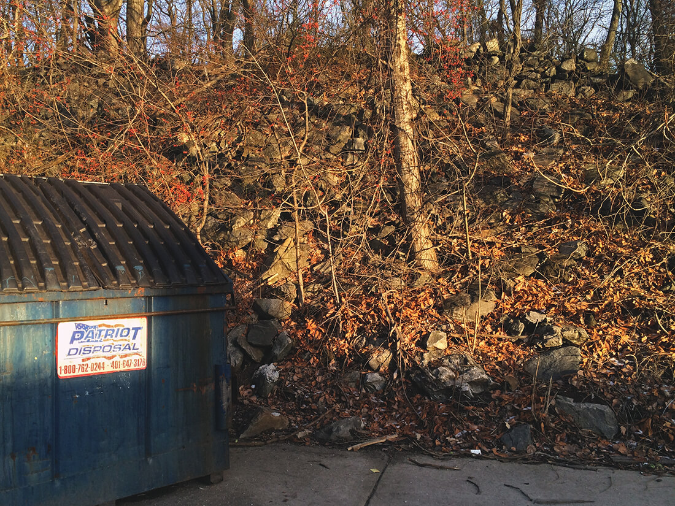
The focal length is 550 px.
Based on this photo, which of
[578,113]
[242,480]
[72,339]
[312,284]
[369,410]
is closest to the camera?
[72,339]

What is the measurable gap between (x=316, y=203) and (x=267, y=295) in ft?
6.17

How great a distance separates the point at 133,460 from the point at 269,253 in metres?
5.86

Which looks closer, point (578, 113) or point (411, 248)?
point (411, 248)

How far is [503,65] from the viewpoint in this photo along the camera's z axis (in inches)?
554

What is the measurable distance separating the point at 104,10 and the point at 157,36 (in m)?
1.15

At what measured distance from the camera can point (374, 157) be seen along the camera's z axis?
1042 cm

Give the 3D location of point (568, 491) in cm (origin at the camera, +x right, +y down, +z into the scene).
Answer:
(200, 207, 478)

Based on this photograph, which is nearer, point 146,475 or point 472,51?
point 146,475

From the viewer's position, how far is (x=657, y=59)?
44.5 feet

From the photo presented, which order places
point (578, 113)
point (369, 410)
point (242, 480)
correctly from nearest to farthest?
point (242, 480)
point (369, 410)
point (578, 113)

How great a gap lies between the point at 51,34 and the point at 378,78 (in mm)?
6897

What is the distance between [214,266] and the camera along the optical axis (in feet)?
16.8

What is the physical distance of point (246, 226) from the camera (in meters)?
10.4

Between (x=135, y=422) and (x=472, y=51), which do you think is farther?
(x=472, y=51)

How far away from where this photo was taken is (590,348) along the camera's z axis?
7137 millimetres

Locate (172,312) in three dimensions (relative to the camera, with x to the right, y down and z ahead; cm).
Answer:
(-140, 51, 471)

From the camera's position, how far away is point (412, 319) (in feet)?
26.2

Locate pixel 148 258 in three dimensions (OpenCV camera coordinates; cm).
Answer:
(-161, 5, 472)

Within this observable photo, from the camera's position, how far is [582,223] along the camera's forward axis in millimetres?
9430

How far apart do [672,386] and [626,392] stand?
550mm

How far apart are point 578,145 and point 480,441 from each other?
7558mm

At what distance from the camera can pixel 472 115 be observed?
1266cm
